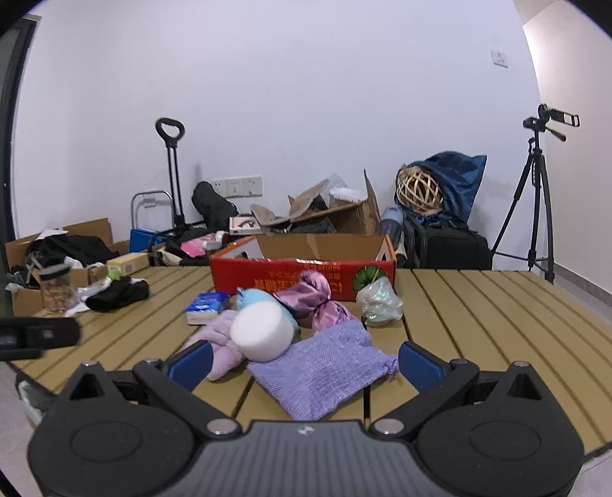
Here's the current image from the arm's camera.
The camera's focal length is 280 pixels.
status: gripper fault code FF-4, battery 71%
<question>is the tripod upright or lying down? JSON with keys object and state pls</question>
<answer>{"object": "tripod", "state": "upright"}</answer>
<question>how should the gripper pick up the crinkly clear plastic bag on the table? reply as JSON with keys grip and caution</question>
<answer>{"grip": "light pinch on a bunched fold", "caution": "thin plastic can slip or tear, so lift slowly"}</answer>
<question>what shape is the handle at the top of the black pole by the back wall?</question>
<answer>rounded closed loop</answer>
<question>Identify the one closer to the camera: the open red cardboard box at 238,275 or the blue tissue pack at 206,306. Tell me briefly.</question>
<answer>The blue tissue pack is the nearer one.</answer>
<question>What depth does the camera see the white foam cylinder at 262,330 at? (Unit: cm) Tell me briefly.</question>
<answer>26.5cm.</answer>
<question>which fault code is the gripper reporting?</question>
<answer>FF-4</answer>
